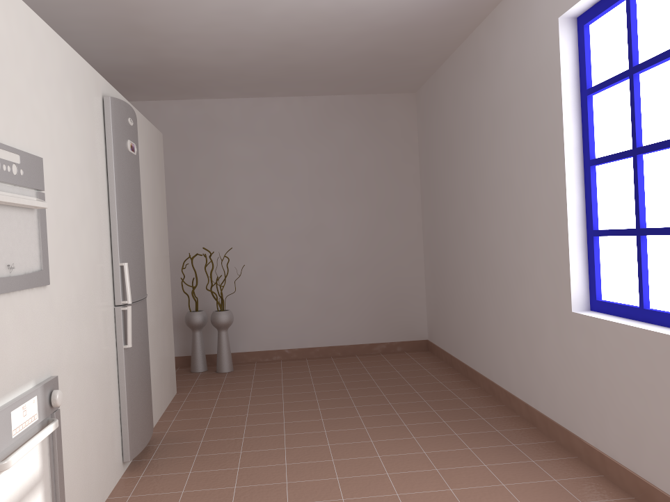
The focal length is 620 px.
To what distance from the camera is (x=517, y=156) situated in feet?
11.7

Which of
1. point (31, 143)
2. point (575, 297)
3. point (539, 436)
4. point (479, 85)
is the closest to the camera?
point (31, 143)

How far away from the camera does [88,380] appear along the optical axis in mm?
2618

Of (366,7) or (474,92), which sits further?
(474,92)

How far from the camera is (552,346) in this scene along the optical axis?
3.26 metres

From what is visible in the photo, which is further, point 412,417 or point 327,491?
point 412,417

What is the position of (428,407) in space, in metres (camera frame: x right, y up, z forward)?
(0.61, -1.02, 4.02)

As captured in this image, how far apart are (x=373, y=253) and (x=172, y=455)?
3083 millimetres

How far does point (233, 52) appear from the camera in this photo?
14.5 ft

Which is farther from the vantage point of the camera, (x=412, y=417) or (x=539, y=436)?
(x=412, y=417)

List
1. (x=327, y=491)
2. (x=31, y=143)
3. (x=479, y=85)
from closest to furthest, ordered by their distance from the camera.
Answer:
(x=31, y=143) → (x=327, y=491) → (x=479, y=85)

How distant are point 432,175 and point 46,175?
3795 millimetres

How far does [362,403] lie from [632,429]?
1963 millimetres

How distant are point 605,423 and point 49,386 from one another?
2.30m

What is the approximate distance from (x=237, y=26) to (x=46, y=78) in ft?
5.95

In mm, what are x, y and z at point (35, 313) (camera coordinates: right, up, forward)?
(-1015, -213, 2089)

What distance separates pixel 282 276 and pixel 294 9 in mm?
2793

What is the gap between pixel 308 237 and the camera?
5.89 metres

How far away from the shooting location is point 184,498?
2.76 m

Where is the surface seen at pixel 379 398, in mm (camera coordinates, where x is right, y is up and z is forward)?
(309, -1026, 4290)

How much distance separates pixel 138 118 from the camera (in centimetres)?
390

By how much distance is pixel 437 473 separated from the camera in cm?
290

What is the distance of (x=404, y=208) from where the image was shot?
597 cm
